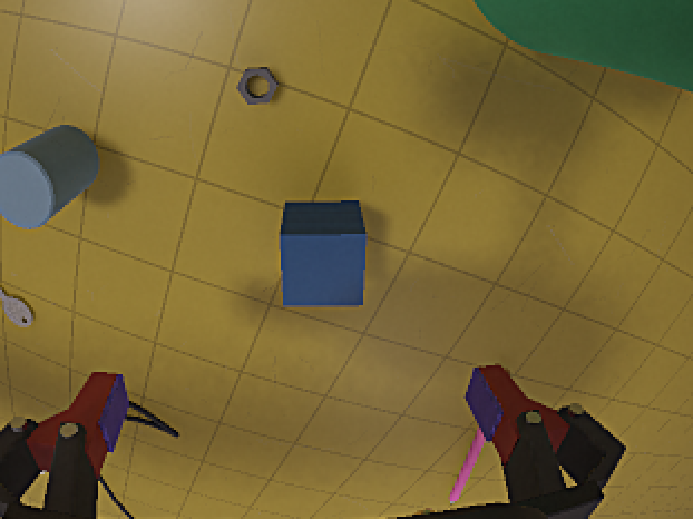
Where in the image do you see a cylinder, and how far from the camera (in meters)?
(43, 174), 0.123 meters

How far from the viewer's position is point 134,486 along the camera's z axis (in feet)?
0.932

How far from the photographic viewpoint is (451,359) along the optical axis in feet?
0.739

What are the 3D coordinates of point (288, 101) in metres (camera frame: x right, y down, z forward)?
(-0.020, -0.058, 0.157)

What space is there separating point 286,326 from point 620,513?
0.434 meters

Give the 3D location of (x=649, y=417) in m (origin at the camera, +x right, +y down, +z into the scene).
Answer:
(0.236, 0.121, 0.277)

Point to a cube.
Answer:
(321, 252)

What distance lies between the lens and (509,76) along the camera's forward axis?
0.157m

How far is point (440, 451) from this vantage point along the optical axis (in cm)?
26.6

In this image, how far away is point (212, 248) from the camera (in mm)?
186

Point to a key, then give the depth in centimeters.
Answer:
(12,301), 19.2 centimeters

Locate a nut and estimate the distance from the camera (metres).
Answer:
(252, 96), 0.150 metres

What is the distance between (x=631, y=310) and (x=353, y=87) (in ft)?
0.643

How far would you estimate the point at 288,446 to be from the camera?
256mm

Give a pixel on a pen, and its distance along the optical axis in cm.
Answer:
[469, 464], 26.6 cm

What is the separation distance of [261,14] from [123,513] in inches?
15.26

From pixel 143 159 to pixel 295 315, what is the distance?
0.319 feet

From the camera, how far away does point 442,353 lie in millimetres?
222

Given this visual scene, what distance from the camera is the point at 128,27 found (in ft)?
0.448
